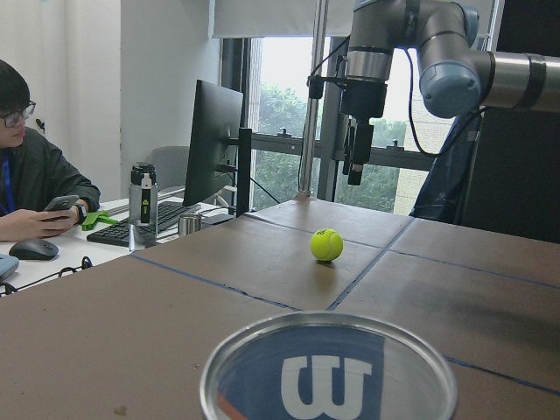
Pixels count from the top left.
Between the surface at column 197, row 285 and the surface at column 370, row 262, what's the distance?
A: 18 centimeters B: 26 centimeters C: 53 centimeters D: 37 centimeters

D

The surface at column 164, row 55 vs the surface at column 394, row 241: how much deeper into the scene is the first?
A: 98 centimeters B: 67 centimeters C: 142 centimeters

C

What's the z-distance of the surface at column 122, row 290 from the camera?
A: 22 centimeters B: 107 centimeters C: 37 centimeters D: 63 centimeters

D

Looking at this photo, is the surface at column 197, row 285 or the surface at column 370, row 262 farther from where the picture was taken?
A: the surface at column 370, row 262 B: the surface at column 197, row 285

A

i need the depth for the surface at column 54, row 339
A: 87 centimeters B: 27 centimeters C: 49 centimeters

C

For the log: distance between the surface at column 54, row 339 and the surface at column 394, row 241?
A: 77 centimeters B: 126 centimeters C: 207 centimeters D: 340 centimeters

A

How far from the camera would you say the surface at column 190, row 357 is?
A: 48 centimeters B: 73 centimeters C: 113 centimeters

A

